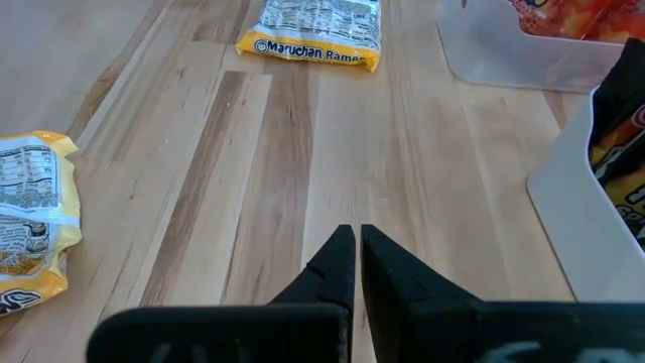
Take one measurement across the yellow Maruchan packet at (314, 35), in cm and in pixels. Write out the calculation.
Physical size: about 13.1 cm
Edge pixels: (244, 35), (380, 35)
Size in pixels = 380 - 244 = 136 px
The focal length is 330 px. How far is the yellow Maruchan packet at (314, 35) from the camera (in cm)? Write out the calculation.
Distance = focal length * physical size / size in pixels = 330 * 13.1 / 136 = 31.8 cm
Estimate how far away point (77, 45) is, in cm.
30.4
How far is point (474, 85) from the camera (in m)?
0.32
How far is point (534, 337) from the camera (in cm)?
3.6
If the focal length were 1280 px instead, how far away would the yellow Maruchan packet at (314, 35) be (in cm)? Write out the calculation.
Distance = focal length * physical size / size in pixels = 1280 * 13.1 / 136 = 123.3 cm
